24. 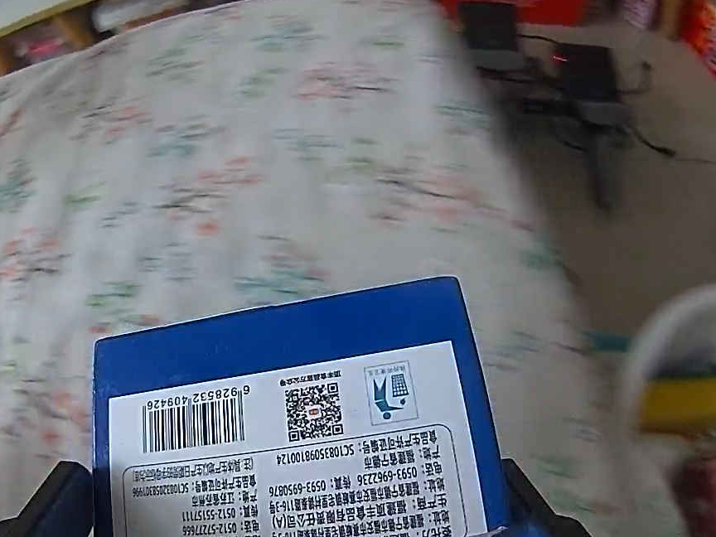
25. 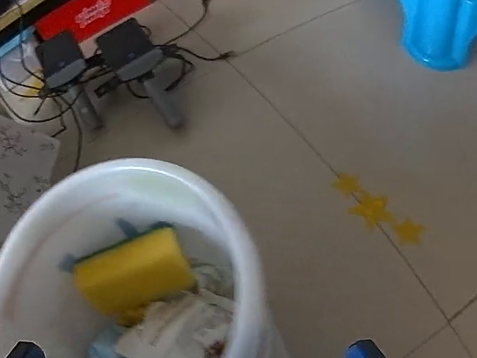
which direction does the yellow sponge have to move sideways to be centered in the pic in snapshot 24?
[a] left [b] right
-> a
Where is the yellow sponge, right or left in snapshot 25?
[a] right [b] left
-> b
